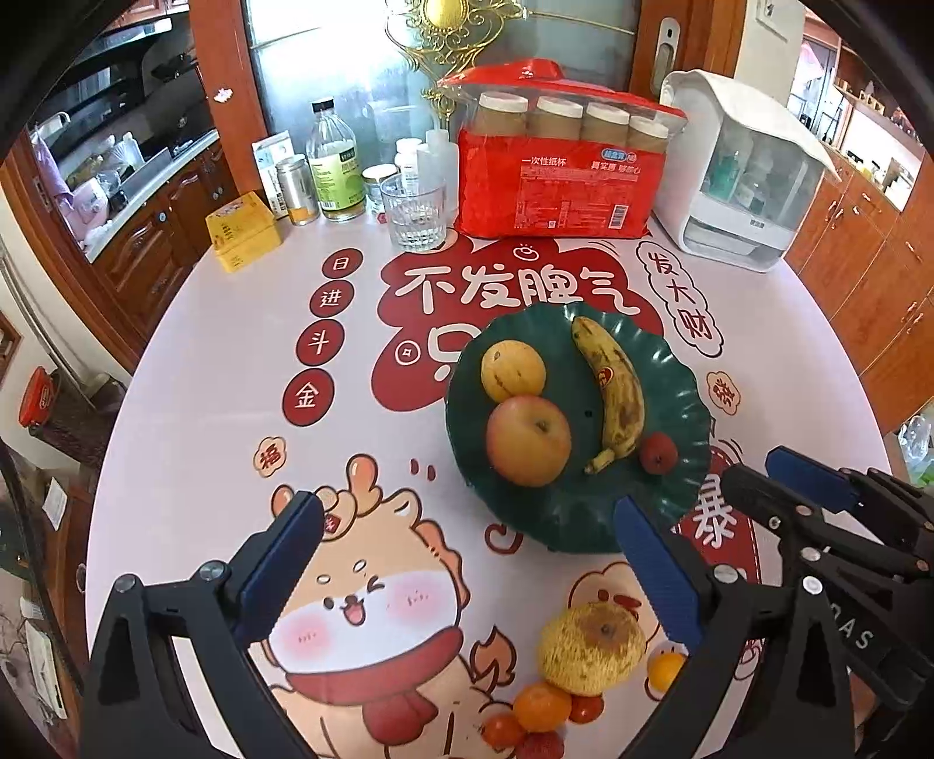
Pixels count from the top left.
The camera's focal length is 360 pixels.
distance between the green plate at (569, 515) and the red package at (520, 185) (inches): 14
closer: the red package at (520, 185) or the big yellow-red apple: big yellow-red apple
